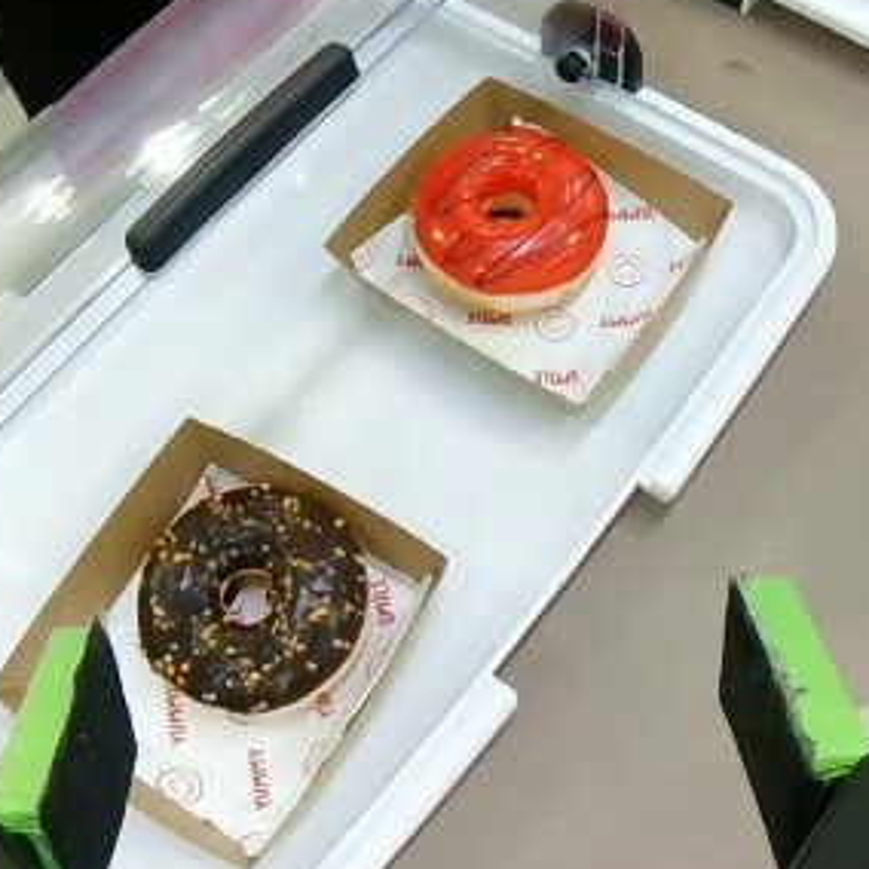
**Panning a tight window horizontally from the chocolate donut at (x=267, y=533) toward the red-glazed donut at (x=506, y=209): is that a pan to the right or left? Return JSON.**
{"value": "right"}

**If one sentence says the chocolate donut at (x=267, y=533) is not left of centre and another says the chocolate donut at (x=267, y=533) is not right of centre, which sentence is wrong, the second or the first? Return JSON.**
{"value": "the first"}

